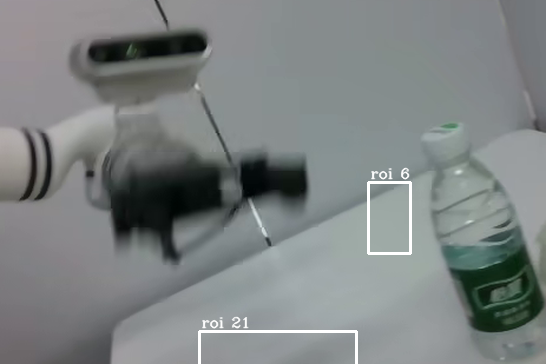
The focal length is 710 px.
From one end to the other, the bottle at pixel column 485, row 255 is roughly 18.2 cm.
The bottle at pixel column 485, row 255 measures 5.9 cm across.
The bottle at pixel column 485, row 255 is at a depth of 49.7 cm.
